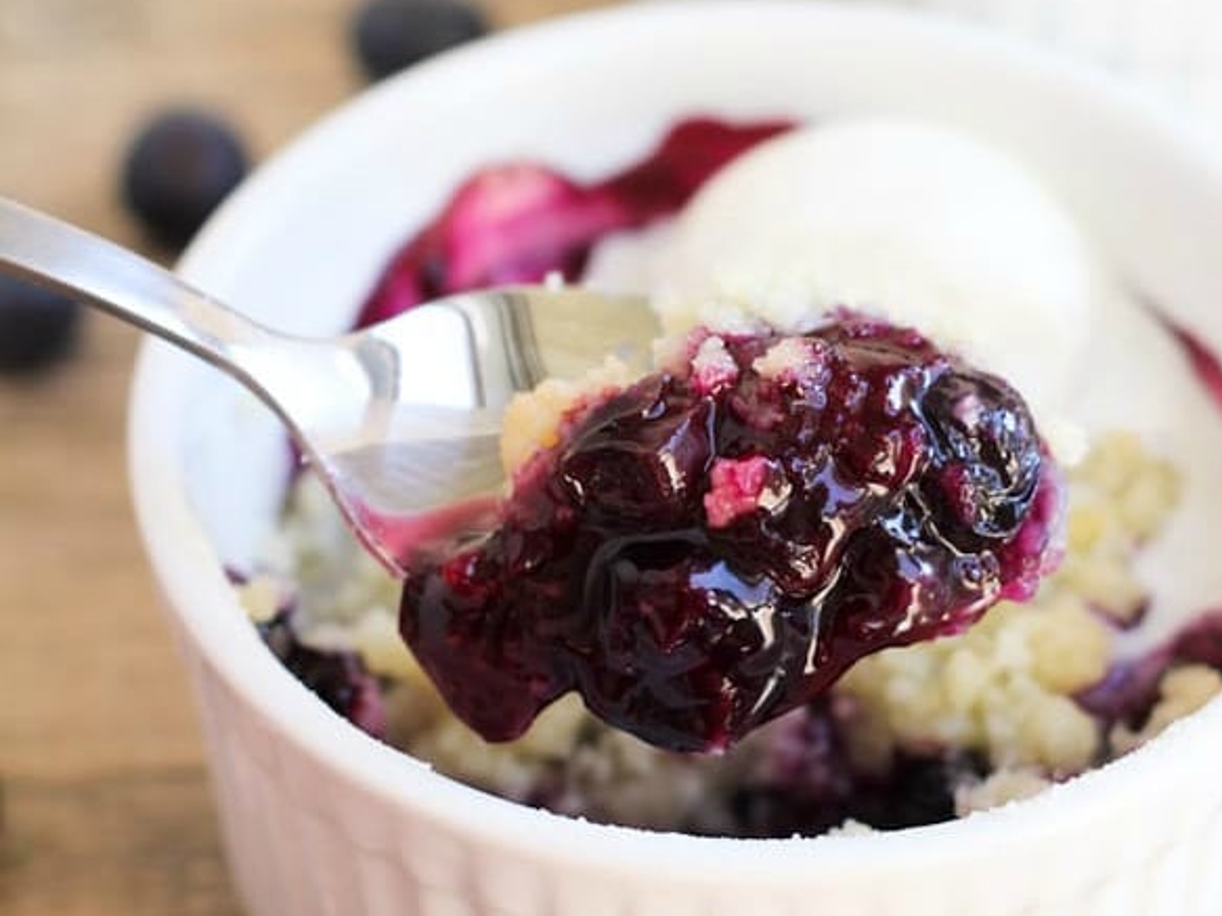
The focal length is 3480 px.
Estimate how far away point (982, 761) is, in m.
0.257
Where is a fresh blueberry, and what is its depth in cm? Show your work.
Location: (181, 172)
Opposite edges: (149, 231), (212, 116)
Apparent size = √((212 − 149)² + (231 − 116)²) = 131 px
Actual size ≈ 1.3 cm
Depth = focal length × actual size ÷ apparent size = 3480 × 1.3 ÷ 131 = 34.5 cm
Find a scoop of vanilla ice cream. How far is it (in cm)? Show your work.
Location: (879, 246)
Opposite edges: (602, 246), (1093, 275)
Apparent size = √((1093 − 602)² + (275 − 246)²) = 492 px
Actual size ≈ 4.0 cm
Depth = focal length × actual size ÷ apparent size = 3480 × 4.0 ÷ 492 = 28.3 cm
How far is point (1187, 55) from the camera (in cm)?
31.6
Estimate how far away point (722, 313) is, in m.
0.249
